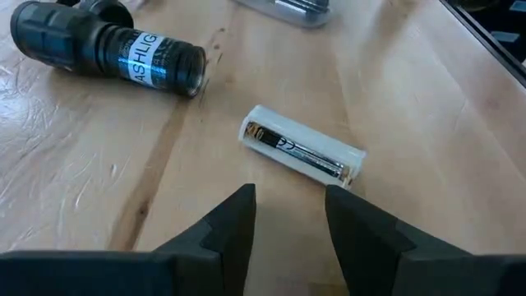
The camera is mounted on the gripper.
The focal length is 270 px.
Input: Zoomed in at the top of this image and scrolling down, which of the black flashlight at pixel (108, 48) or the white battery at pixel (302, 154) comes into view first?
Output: The black flashlight
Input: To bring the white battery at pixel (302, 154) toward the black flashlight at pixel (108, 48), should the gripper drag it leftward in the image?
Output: Yes
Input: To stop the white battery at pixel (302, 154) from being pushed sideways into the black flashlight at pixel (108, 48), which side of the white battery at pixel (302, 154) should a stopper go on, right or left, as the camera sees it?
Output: Left
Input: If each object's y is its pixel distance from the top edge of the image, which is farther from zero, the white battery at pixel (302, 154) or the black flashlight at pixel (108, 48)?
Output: The white battery
